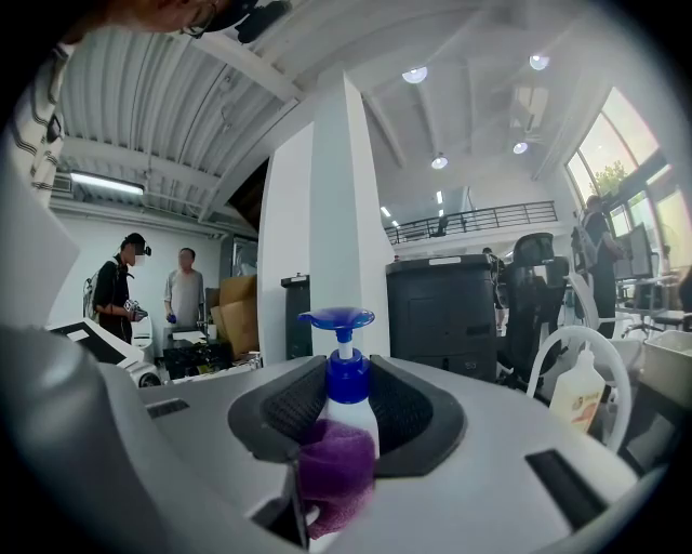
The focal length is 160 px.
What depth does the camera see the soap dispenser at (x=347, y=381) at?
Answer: ~10 cm
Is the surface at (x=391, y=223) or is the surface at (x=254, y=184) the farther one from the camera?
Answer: the surface at (x=391, y=223)
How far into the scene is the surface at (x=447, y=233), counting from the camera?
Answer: ~483 cm
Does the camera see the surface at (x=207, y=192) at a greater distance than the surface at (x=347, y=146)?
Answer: yes
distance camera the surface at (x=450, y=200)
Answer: ~482 cm
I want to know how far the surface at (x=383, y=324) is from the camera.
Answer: ~60 cm
